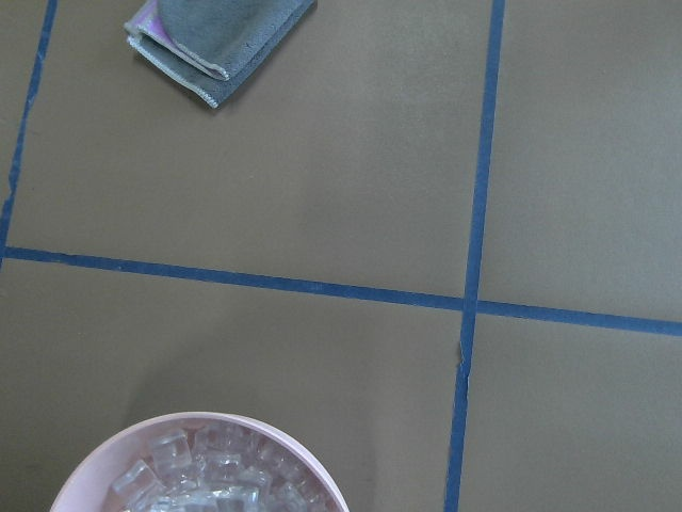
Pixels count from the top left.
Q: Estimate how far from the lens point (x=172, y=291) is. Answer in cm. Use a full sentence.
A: From the viewpoint of this photo, point (x=172, y=291) is 40.8cm away.
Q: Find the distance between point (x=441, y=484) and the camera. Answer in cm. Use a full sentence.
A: The z-distance from the camera to point (x=441, y=484) is 36.6cm.
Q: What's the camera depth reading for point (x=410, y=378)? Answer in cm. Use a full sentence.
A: Point (x=410, y=378) lies at roughly 37.9cm from the camera.
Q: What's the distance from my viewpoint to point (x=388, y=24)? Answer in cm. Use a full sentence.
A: The z-distance from the camera to point (x=388, y=24) is 42.0cm.
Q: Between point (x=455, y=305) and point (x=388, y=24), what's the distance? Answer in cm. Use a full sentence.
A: The vector from point (x=455, y=305) to point (x=388, y=24) has a length of 24.4cm.
